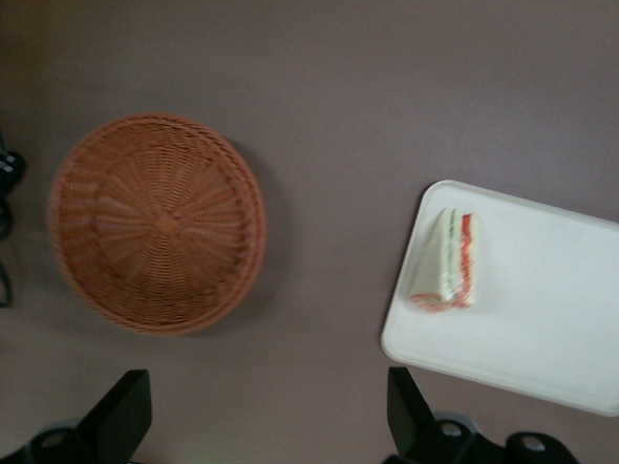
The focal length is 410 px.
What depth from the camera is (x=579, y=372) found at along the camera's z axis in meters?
0.57

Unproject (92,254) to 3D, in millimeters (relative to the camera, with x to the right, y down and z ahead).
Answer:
(-307, 32, 584)

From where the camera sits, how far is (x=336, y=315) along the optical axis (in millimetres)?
591

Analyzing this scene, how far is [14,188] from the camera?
60.3 centimetres

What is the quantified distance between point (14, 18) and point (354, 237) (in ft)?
1.83

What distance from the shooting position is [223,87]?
56.5 centimetres

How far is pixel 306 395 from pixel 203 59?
1.655 ft

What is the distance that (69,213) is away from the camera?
0.56m

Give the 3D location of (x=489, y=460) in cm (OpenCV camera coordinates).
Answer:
(4.4, 5.6, 9.8)

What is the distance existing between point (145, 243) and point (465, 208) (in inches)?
17.87

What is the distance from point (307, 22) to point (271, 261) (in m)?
0.33

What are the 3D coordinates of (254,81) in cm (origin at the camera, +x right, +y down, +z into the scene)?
(-7.5, -20.6, 56.1)

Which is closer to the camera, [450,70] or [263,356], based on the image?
[450,70]

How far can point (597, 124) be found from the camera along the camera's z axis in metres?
0.53

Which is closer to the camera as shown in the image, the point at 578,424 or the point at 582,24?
the point at 582,24

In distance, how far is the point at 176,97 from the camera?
0.57m

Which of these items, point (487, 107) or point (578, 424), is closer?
point (487, 107)

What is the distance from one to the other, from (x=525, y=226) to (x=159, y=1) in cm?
58.7

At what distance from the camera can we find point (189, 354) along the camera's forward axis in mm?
615

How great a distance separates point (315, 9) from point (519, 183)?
36.4cm

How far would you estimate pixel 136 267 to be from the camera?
59.1cm
